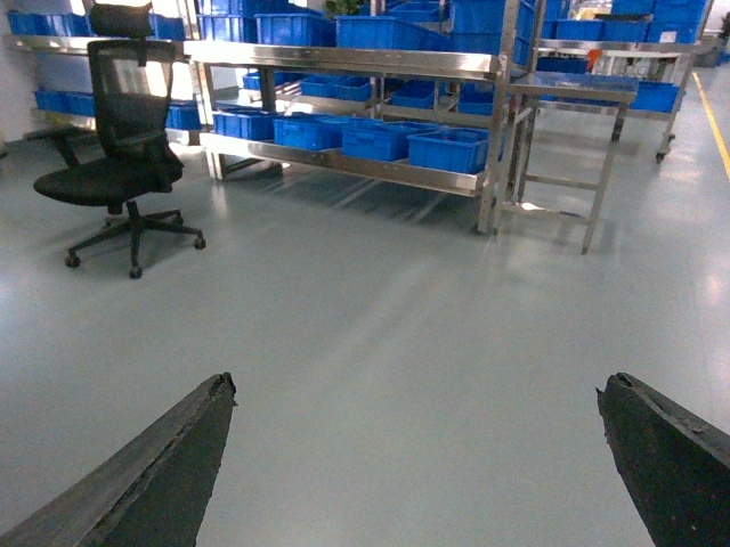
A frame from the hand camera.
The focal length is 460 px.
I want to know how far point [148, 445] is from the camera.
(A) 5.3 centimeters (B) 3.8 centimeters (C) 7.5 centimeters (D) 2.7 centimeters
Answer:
(C)
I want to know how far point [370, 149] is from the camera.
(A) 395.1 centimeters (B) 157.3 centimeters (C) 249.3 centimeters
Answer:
(C)
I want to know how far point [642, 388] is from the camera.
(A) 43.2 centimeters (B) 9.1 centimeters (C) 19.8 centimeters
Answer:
(B)
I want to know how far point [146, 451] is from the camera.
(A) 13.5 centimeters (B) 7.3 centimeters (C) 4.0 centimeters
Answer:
(B)
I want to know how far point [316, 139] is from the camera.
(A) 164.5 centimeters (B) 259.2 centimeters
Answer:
(B)
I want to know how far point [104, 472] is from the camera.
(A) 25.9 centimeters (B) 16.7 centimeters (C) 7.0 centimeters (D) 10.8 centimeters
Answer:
(C)
